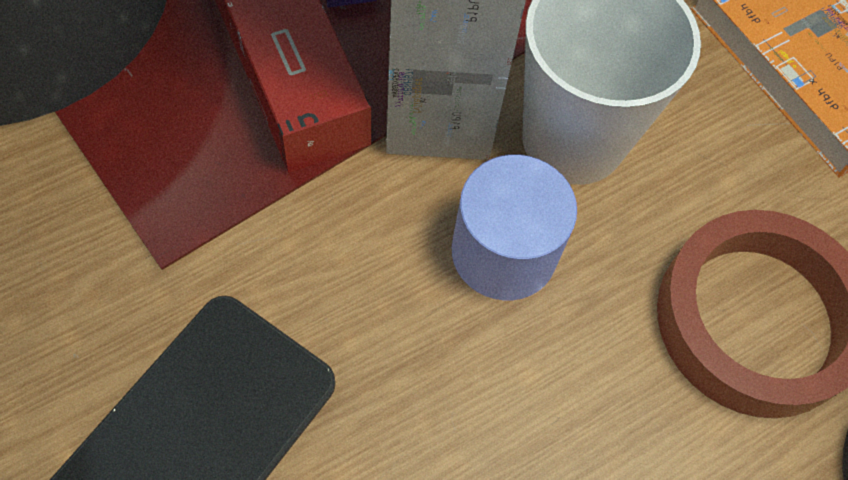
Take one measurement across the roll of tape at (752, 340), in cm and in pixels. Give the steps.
Physical span ≈ 10.2 cm
Endpoints: (752, 210), (752, 415)
Span in the image = 415 - 210 = 205 px
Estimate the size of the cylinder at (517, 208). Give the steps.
Physical span ≈ 7.2 cm
Endpoints: (488, 296), (534, 158)
Span in the image = √((534 - 488)² + (296 - 158)²) = 145 px
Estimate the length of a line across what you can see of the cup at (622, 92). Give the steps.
Physical span ≈ 7.4 cm
Endpoints: (524, 92), (677, 92)
Span in the image = 677 - 524 = 153 px
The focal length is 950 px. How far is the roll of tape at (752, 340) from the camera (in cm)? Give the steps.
Depth = focal length · physical span / span in the image = 950 · 10.2 / 205 = 47.3 cm
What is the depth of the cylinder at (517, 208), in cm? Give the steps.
Depth = focal length · physical span / span in the image = 950 · 7.2 / 145 = 47.2 cm
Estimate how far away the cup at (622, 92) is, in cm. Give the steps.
Depth = focal length · physical span / span in the image = 950 · 7.4 / 153 = 45.9 cm
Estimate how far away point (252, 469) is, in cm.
42.6
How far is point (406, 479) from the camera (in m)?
0.436
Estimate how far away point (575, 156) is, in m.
0.474
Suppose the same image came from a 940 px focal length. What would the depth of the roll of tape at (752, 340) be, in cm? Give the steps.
Depth = focal length · physical span / span in the image = 940 · 10.2 / 205 = 46.8 cm
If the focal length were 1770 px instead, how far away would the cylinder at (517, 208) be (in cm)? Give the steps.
Depth = focal length · physical span / span in the image = 1770 · 7.2 / 145 = 87.9 cm
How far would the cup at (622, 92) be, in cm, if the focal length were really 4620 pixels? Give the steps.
Depth = focal length · physical span / span in the image = 4620 · 7.4 / 153 = 223.5 cm
